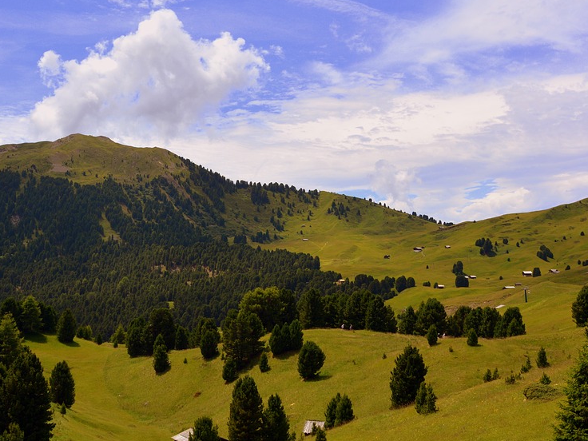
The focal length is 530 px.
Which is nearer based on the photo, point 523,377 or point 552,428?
point 552,428

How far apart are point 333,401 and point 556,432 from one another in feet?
119

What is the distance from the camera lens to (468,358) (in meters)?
78.9

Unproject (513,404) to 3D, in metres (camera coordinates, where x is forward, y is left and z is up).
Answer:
(51.63, -21.07, -17.76)

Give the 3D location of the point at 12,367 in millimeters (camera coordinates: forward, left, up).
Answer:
(55825, 30475, -15879)

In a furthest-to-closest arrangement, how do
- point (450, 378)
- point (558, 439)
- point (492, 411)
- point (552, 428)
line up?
point (450, 378) → point (492, 411) → point (552, 428) → point (558, 439)

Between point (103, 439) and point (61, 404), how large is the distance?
13.4 m

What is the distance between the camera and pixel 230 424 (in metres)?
61.1

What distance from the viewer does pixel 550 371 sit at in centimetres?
6453

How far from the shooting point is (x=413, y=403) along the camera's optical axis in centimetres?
6572

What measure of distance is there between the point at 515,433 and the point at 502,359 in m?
38.0

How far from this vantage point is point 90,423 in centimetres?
7581

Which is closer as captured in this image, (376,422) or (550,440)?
(550,440)

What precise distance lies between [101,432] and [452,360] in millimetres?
51718

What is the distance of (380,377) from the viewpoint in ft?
260

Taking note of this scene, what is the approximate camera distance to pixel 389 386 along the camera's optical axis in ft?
240

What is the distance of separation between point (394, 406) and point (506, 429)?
23487mm

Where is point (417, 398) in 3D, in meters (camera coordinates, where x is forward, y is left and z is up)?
(59.25, -13.69, -19.81)

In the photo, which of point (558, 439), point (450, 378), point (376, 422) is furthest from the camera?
point (450, 378)

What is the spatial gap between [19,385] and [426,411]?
42906mm

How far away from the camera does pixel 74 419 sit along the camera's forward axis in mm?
74123

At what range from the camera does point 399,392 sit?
66.4 metres

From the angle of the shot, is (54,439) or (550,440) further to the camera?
(54,439)
